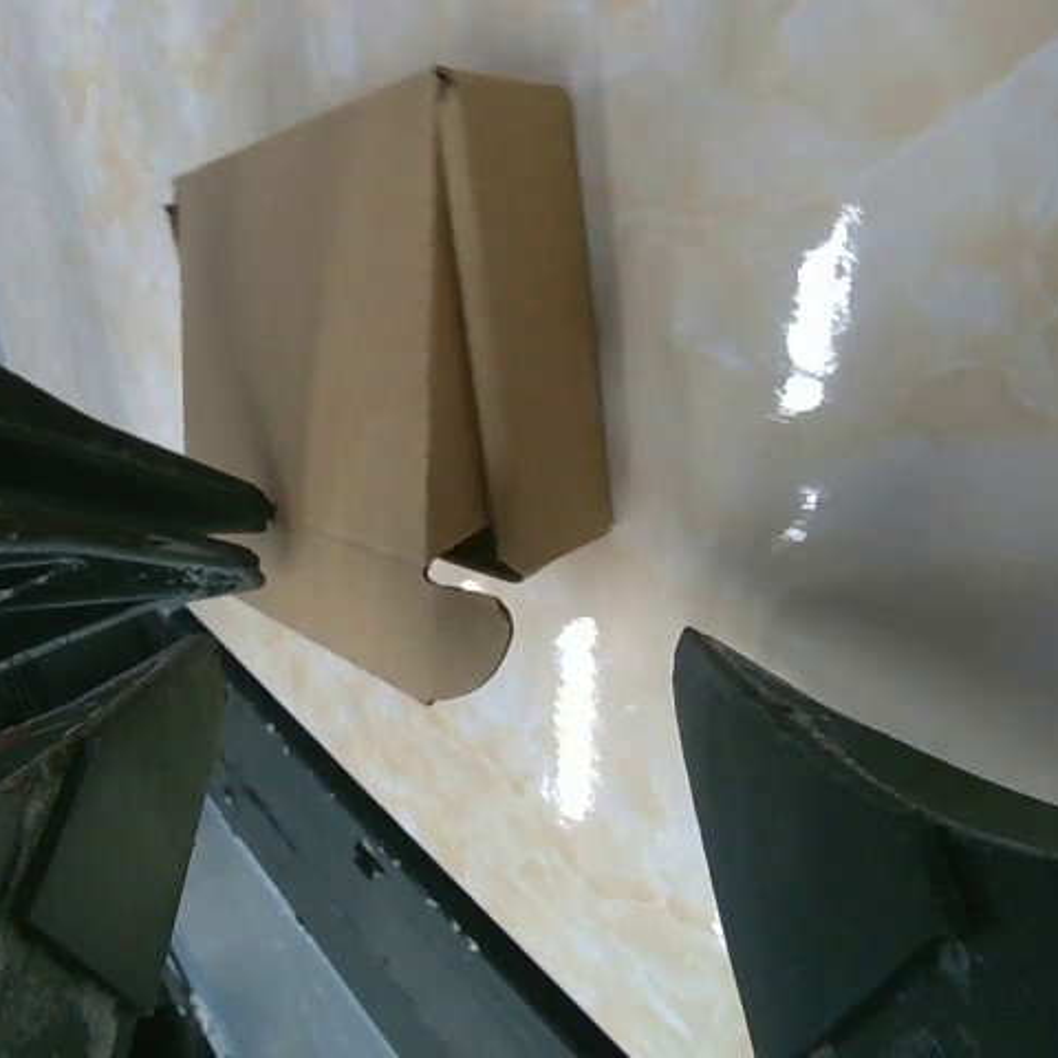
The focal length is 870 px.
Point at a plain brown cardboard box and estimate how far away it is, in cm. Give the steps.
Position in the image: (391, 369)
Opposite edges: (362, 101), (419, 700)
Span in pixels = sqrt((419 - 362)^2 + (700 - 101)^2) = 602 px
Physical span: about 10.8 cm
Distance = focal length * physical span / span in pixels = 870 * 10.8 / 602 = 15.6 cm
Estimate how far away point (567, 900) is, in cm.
23.4
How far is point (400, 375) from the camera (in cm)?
15.2
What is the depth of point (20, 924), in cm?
8.0
